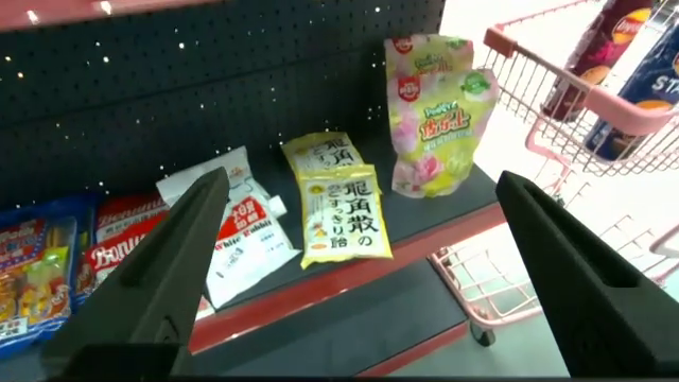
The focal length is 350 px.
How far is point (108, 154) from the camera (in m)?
0.550
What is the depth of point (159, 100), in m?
0.529
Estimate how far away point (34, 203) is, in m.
0.547
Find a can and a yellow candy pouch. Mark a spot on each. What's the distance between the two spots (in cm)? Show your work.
Can: pixel (613, 28), depth ≈ 49.6 cm
Yellow candy pouch: pixel (343, 224), depth ≈ 53.0 cm
Offset in the image plane ≈ 48.4 cm
Depth offset = 53.0 − 49.6 = 3.4 cm
Total distance = √(offset in the image plane² + depth offset²) = √(48.4² + 3.4²) = 48.5 cm
